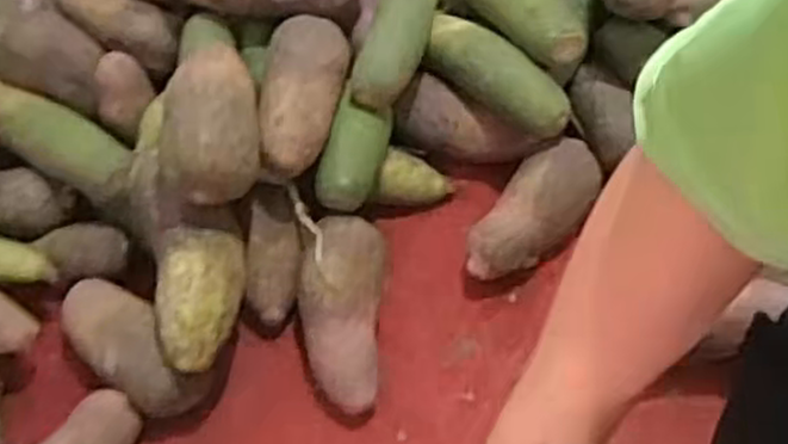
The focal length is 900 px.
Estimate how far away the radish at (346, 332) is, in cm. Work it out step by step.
Endpoints: (349, 217), (337, 417)
Physical span ~ 16.5 cm
Apparent span = sqrt((349 - 337)**2 + (417 - 217)**2) = 200 px
Depth = focal length * physical span / apparent span = 900 * 16.5 / 200 = 74.2 cm
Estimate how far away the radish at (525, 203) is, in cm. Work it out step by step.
Endpoints: (585, 142), (476, 285)
Physical span ~ 15.9 cm
Apparent span = sqrt((585 - 476)**2 + (285 - 142)**2) = 180 px
Depth = focal length * physical span / apparent span = 900 * 15.9 / 180 = 79.5 cm
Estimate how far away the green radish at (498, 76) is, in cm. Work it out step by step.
Endpoints: (430, 36), (569, 122)
Physical span ~ 15.2 cm
Apparent span = sqrt((569 - 430)**2 + (122 - 36)**2) = 163 px
Depth = focal length * physical span / apparent span = 900 * 15.2 / 163 = 83.9 cm
